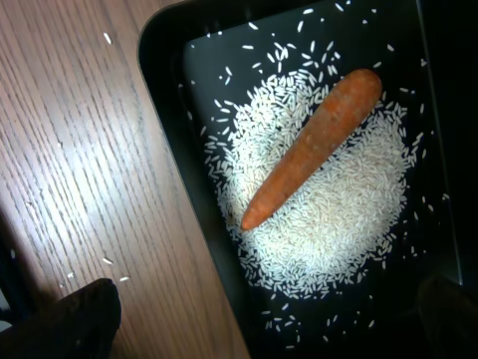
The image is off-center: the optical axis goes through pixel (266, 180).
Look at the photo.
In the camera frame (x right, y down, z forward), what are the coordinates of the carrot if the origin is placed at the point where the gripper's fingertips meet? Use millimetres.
51, -81, 99
